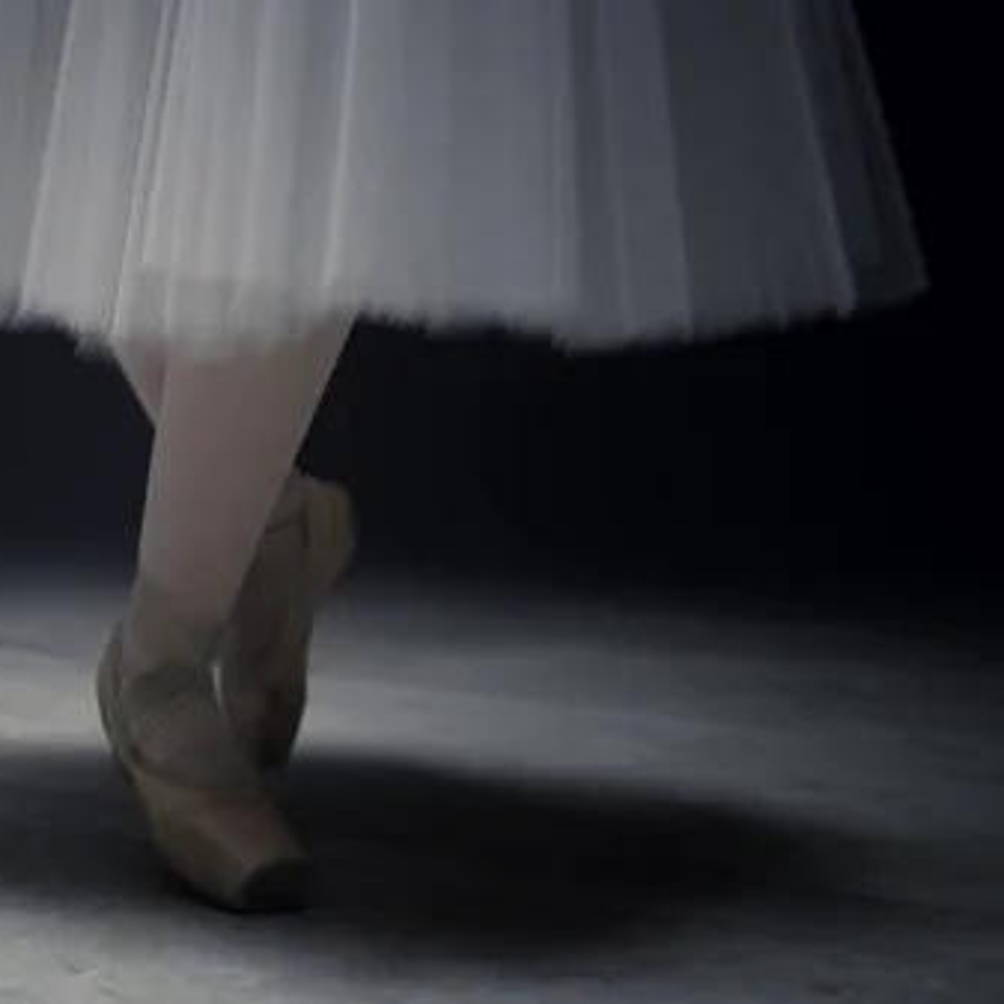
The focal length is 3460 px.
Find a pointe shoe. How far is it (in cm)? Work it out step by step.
Pixel: (192, 767)
Opposite edges: (126, 621), (260, 910)
Apparent span = √((260 - 126)² + (910 - 621)²) = 319 px
True span ≈ 20.0 cm
Distance = focal length · true span / apparent span = 3460 · 20.0 / 319 = 216.9 cm
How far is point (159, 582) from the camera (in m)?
2.232
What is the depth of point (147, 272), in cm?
198.0
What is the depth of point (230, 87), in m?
1.990
